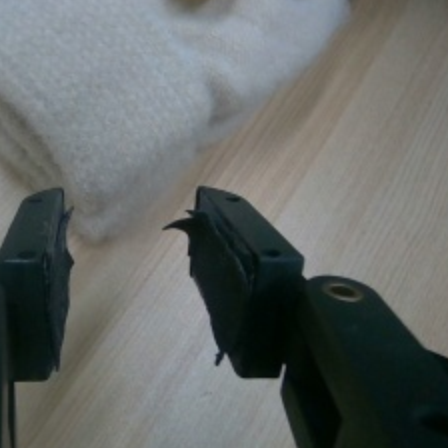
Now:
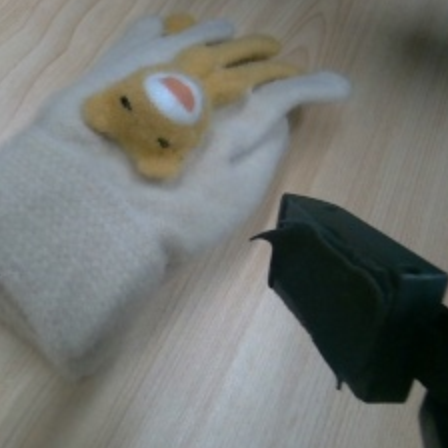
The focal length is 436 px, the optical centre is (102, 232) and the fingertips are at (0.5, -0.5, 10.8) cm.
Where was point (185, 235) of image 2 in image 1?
[235, 75]
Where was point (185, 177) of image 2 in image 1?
[239, 1]
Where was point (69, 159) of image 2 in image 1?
out of view
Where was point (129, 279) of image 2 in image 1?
[169, 118]
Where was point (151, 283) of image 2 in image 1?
[193, 125]
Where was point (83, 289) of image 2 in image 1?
[116, 124]
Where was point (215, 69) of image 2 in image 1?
out of view
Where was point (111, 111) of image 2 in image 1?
out of view
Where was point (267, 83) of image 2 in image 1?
out of view
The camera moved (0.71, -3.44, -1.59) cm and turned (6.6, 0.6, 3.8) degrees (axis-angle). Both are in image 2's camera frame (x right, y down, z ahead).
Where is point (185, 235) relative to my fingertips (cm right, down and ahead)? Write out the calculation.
Same point in image 1: (235, 75)
Lens distortion: small
Without the rotation = (235, 75) rotated by (-6.6, -0.6, -3.8) degrees = (217, 122)
Shift in y = 122 - 235 = -113 px
Pixels from centre = 122 - 232 = -110 px
Depth = (focal length * move down - pixels from centre * move ahead) / shift = (436 * (-3.44) - (-110) * (-1.59)) / (-113) = (-1499.84 - 174.9) / (-113) = -1674.74 / (-113) = 14.8 cm
Right of the camera = (x - centre x) * depth / focal length = (185 - 102) * 14.8 / 436 = 2.8 cm
Down from the camera = (y - centre y) * depth / focal length = (235 - 232) * 14.8 / 436 = 0.1 cm
From the fingertips = (right, down, depth) - fingertips = (2.8, 0.1, 14.8) - (0.5, -0.5, 10.8) = (2.3, 0.6, 4.0) cm
Between the fingers? no
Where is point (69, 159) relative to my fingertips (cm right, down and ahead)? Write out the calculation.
Same point in image 1: out of view, so can't triangulate
Depth by eye: about 15.2 cm
Right of the camera = (x - centre x) * depth / focal length = (69 - 102) * 15.2 / 436 = -1.2 cm
Down from the camera = (y - centre y) * depth / focal length = (159 - 232) * 15.2 / 436 = -2.5 cm
From the fingertips = (right, down, depth) - fingertips = (-1.2, -2.5, 15.2) - (0.5, -0.5, 10.8) = (-1.7, -2.0, 4.4) cm
Between the fingers? no
